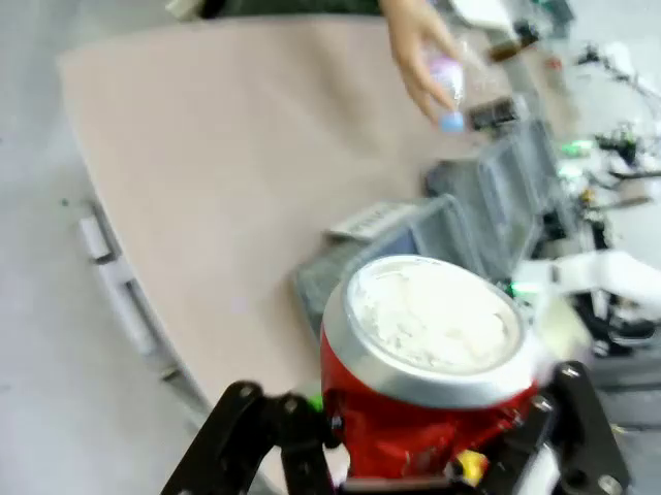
How much distance separates the camera from the surface at <86, 405>? A rough figure will do. Spell it out. Answer: Thirty-four inches.
As seen in the photo, which lies farther from the camera: the surface at <327, 13> or the surface at <34, 238>? Answer: The surface at <34, 238>.
What's the depth of the surface at <244, 230> in this frame? A rough figure will do. Spell it out. Answer: Sixteen inches.
How far apart, point to point, are the surface at <327, 13> and the surface at <244, 230>? A rough figure will do. Spell it out. Answer: Twenty inches.
Tell me the distance between the camera and the surface at <18, 343>. A rough figure will do. Spell it out. Answer: Thirty inches.
Kindly provide the distance between the surface at <569, 17> and the surface at <86, 405>. A rough figure will do. Spell it out. Answer: One hundred forty-three inches.
Farther one, the surface at <569, 17> or the surface at <49, 361>? Answer: The surface at <569, 17>.
